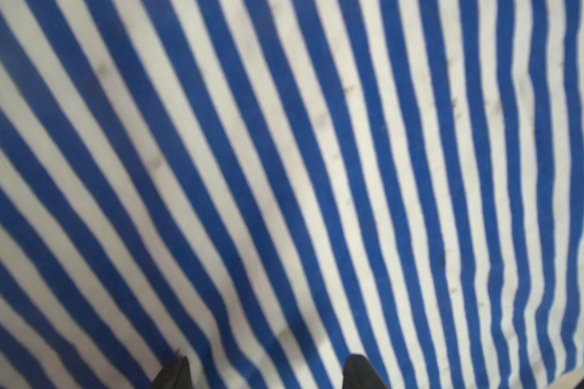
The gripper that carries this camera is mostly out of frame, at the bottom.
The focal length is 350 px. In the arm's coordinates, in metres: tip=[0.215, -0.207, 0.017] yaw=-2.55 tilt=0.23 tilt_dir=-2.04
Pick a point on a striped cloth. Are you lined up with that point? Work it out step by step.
Striped cloth: pixel (265, 125)
Going straight down, the gripper lands at: (248, 352)
Offset right in the image ≈ 0.004 m
Offset up in the image ≈ 0.063 m
Image right, in the arm's axes = (cos(yaw), sin(yaw)) = (cos(-2.55), sin(-2.55)) = (-0.830, -0.558)
Image up, in the arm's axes = (-sin(yaw), cos(yaw)) = (0.558, -0.830)
Move = offset right × image right + offset up × image up = 0.004 × (-0.830, -0.558) + 0.063 × (0.558, -0.830) = (0.032, -0.055) m
Goal = tip + move = (0.215, -0.207) + (0.032, -0.055) = (0.247, -0.262) m
Length of the move = √(0.032² + (-0.055)²) = 0.064 m
Lined up (within 0.02 m)? 0.064 ≥ 0.02, so no
